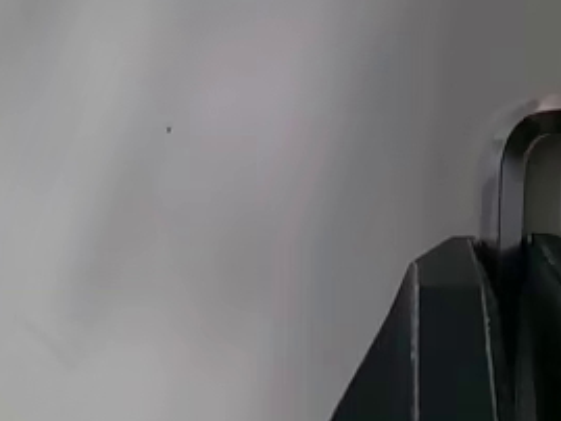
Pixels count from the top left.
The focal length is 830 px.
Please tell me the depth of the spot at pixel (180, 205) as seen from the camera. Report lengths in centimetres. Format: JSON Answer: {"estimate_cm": 12.0}
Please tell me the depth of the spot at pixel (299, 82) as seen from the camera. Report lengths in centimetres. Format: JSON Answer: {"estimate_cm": 11.3}
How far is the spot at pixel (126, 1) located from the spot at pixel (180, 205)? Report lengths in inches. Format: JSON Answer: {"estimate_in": 1.3}
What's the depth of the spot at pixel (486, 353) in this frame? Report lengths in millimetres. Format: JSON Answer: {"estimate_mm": 68}
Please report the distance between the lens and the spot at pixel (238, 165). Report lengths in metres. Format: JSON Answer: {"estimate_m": 0.116}
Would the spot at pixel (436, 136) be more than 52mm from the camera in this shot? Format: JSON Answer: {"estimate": true}
